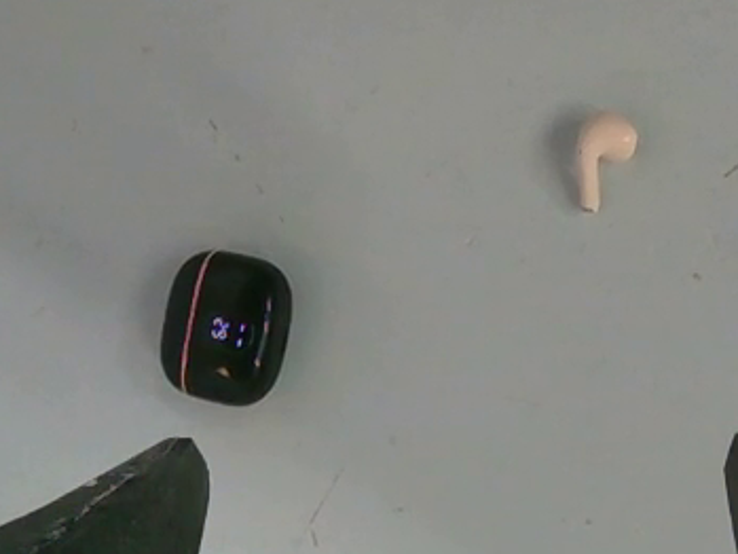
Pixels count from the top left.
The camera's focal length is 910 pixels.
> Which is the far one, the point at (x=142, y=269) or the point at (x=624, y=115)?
point at (x=142, y=269)
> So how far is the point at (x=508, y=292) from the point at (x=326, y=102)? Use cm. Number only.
9.7
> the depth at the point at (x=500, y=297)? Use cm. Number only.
31.0
